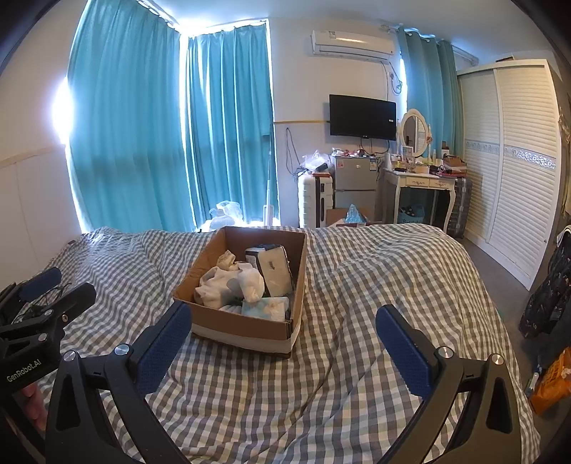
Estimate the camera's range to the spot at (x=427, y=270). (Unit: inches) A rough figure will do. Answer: It's 14in away.
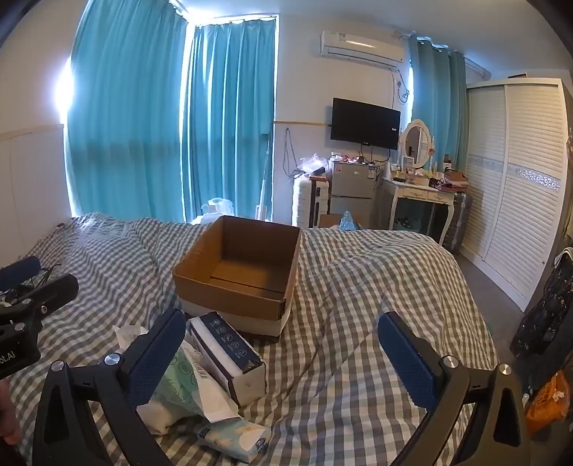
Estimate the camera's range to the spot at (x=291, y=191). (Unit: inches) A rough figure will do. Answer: It's 92in away.
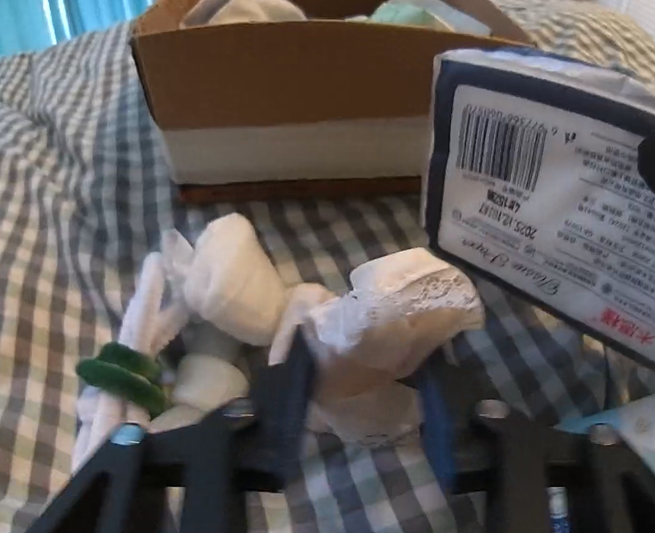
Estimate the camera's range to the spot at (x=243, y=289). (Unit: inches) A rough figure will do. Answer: It's 5in away.
